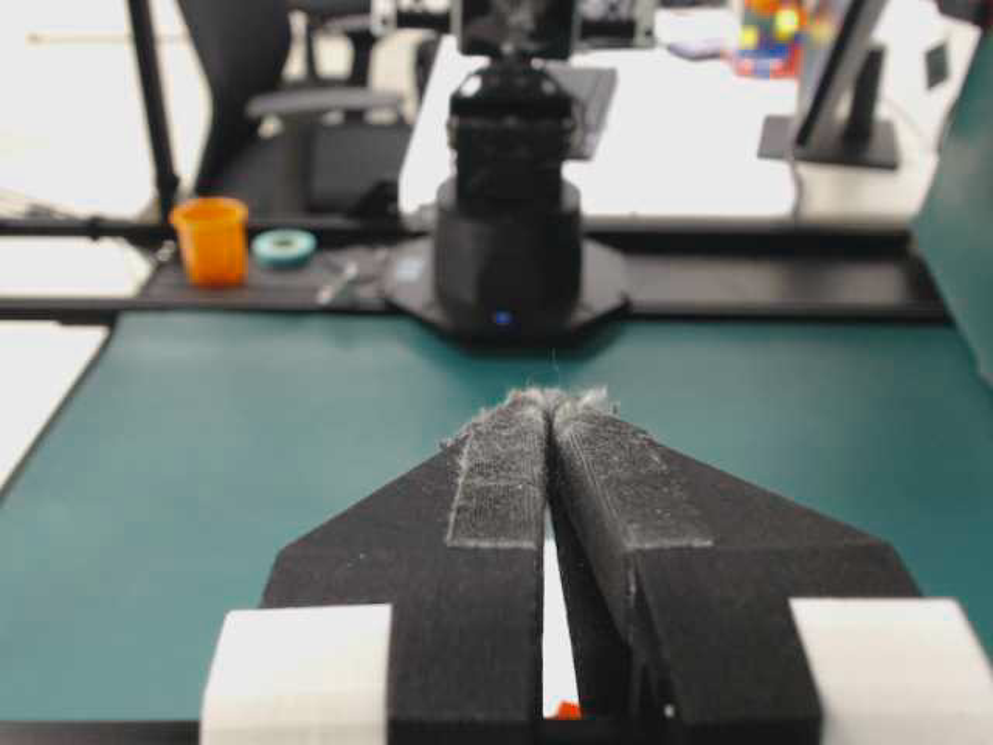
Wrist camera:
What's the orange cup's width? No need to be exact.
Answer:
About 6 centimetres.
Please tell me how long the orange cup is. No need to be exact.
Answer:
About 8 centimetres.
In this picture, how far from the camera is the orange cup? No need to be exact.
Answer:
About 82 centimetres.
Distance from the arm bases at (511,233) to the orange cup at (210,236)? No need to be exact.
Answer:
About 25 centimetres.
